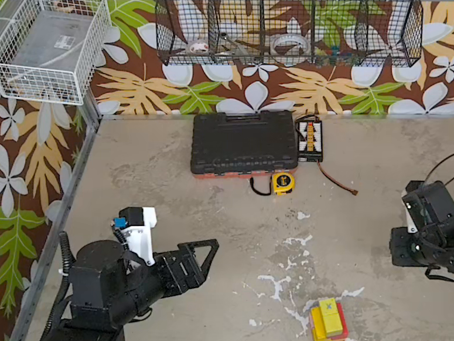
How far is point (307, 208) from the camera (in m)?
1.041
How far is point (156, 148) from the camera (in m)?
1.172
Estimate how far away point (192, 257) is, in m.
0.625
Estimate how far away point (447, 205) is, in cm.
62.5
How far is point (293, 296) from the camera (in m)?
0.903
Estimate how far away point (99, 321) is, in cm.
53.6
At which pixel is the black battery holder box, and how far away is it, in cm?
(310, 132), 116.5 cm
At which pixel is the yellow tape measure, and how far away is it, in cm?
(283, 182), 105.7 cm
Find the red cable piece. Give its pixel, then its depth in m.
(330, 179), 1.090 m
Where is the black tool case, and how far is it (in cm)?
(245, 142), 113.3 cm
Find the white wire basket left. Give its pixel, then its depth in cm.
(51, 40), 87.9 cm
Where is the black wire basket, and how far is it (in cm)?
(349, 17), 98.3 cm
